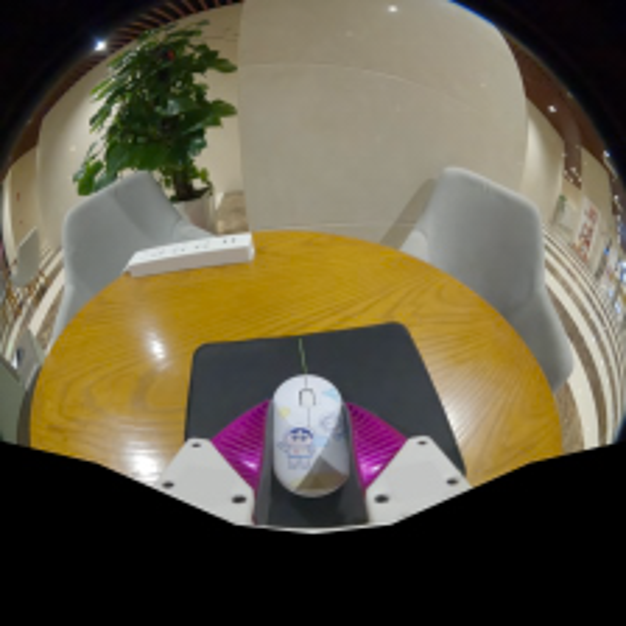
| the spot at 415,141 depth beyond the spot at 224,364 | 17.1 in |
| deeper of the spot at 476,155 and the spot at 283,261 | The spot at 476,155 |
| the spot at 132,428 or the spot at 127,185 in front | The spot at 132,428 |
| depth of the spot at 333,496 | 6.0 in |
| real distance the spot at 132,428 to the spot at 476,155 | 52.5 in |
